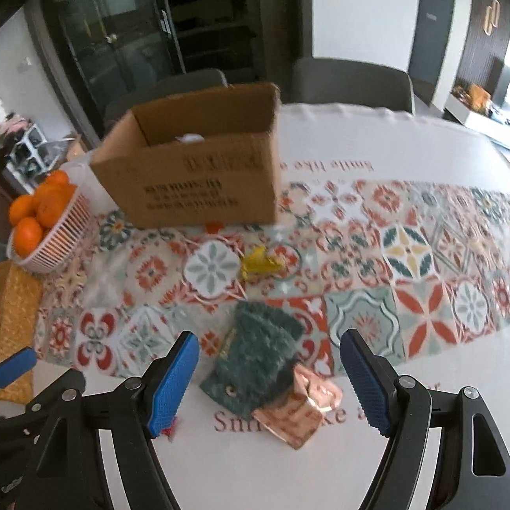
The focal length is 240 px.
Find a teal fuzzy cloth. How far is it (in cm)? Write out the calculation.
Position in the image: (257, 357)
Opposite edges: (221, 345), (292, 377)
Apparent size = sqrt((292 - 221)^2 + (377 - 345)^2) = 78 px
True size: about 8.0 cm
Depth = focal length * true size / apparent size = 240 * 8.0 / 78 = 24.6 cm
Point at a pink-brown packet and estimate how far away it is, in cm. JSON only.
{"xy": [300, 412], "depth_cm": 20.2}
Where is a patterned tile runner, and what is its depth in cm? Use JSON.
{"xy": [402, 251], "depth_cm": 30.7}
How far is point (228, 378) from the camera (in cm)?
22.5
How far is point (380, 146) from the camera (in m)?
0.415
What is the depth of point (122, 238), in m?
0.352
